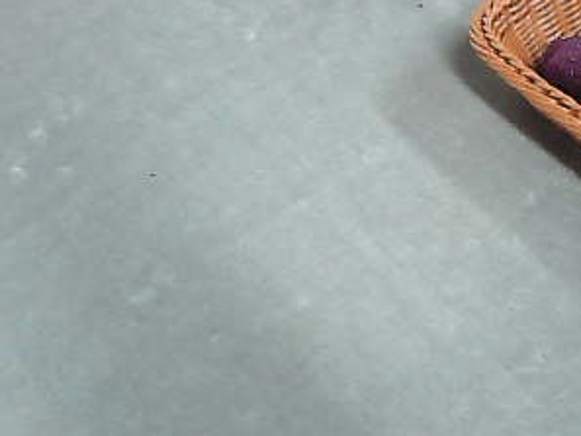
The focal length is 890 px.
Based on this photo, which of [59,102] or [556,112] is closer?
[556,112]

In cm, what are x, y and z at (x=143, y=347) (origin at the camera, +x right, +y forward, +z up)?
(-8.5, 53.4, -7.6)

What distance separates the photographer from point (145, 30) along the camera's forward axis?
0.682 metres

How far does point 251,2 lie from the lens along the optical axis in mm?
683

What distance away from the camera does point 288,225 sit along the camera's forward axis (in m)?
0.564

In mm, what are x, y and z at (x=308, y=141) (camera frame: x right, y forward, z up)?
(12, 599, 50)

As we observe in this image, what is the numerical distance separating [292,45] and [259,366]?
25.0 centimetres

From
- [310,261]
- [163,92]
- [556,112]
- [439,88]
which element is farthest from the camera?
[163,92]

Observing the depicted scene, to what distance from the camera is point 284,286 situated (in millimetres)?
540

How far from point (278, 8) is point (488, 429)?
1.170 ft

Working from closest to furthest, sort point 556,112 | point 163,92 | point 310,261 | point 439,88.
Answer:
1. point 556,112
2. point 310,261
3. point 439,88
4. point 163,92

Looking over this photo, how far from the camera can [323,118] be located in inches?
23.94

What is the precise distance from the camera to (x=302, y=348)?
51.4cm

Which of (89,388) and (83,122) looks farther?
(83,122)

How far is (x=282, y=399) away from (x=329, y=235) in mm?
111

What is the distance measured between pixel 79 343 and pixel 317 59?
25.3cm

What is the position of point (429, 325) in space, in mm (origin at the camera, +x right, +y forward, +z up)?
(80, 508, -62)

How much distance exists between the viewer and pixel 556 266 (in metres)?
0.515

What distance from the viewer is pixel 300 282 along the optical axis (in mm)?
540

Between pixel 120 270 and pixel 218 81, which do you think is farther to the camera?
pixel 218 81

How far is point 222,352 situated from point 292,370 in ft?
0.144

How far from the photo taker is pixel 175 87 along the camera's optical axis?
25.47 inches
